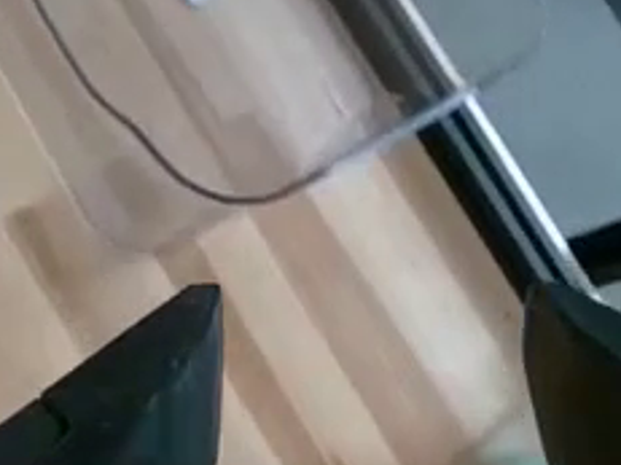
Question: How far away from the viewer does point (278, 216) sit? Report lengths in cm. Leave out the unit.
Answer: 37.0

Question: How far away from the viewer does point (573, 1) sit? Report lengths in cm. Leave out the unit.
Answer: 176.3

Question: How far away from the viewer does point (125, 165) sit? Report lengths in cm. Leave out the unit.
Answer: 34.5

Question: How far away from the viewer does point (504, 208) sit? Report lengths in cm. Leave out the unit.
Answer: 40.4

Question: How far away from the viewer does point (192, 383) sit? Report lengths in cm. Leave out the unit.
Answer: 8.7

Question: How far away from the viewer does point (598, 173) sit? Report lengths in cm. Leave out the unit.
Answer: 165.7

